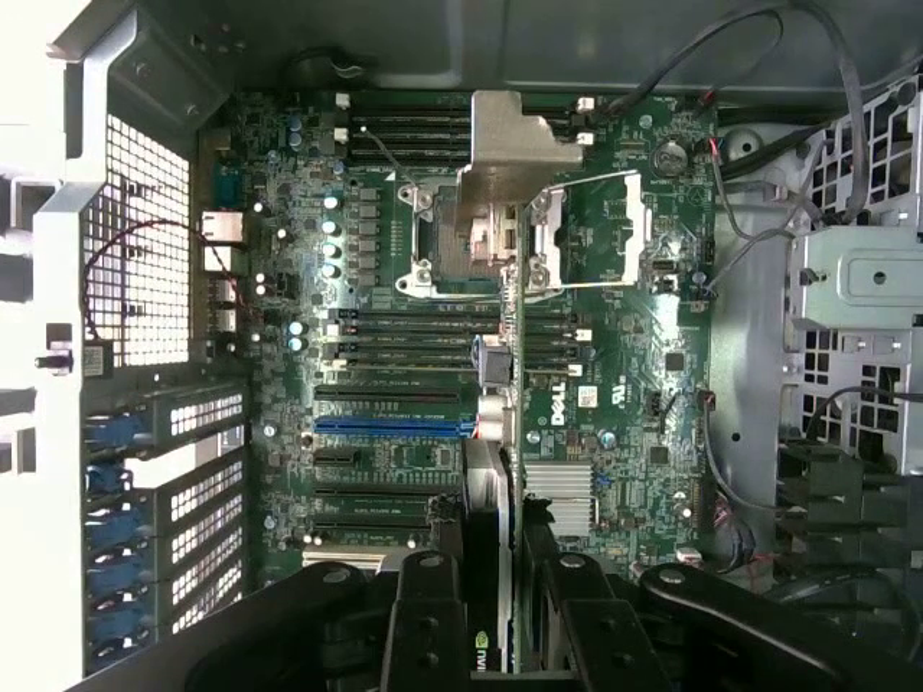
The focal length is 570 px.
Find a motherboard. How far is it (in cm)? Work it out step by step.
Position in the image: (418, 320)
Opposite edges: (227, 337), (707, 337)
Span in the image = 707 - 227 = 480 px
Real span: about 29.6 cm
Depth = focal length * real span / span in the image = 570 * 29.6 / 480 = 35.1 cm
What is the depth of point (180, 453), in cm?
27.2
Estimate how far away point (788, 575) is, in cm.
30.3
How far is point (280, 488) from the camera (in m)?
0.358
